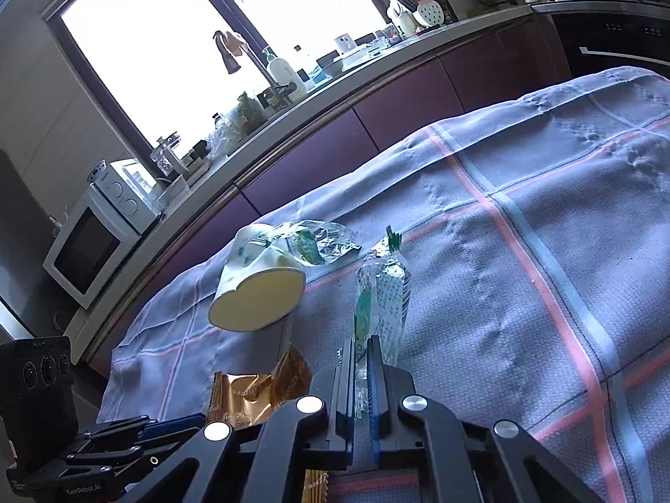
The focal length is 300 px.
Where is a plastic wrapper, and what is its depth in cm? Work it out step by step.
Pixel: (383, 277)
Endpoints: (355, 321), (405, 323)
Size in the image = √((405 − 355)² + (323 − 321)²) = 50 px
Actual size ≈ 2.1 cm
Depth = focal length × actual size / size in the image = 300 × 2.1 / 50 = 12.6 cm
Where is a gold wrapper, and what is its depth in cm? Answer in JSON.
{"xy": [282, 386], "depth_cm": 13.7}
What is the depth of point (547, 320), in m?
0.112
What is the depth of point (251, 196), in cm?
63.5
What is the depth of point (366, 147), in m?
0.703
